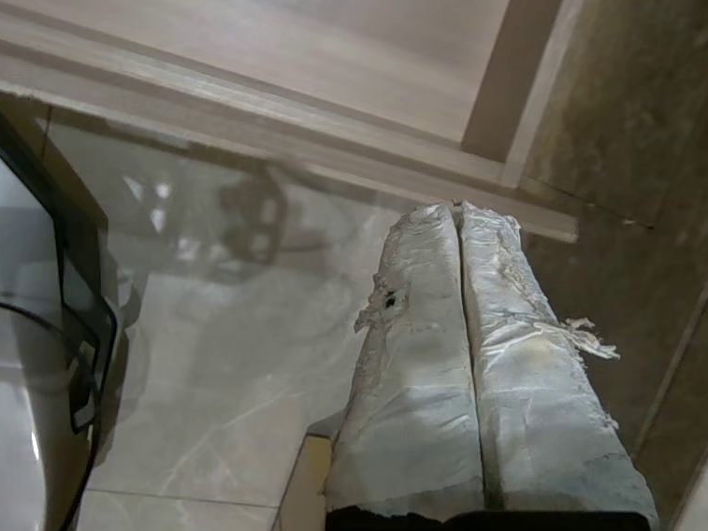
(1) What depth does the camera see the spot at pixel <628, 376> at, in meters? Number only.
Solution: 0.496
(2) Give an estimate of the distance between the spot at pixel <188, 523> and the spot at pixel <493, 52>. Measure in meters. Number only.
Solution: 0.869
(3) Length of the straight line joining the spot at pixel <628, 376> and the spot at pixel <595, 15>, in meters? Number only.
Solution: 0.391
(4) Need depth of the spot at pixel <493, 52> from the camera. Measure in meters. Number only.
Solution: 0.587
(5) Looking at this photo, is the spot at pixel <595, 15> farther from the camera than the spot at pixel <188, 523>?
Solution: no
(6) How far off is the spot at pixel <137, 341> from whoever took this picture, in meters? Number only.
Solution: 0.897
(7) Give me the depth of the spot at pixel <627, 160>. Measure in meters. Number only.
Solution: 0.547
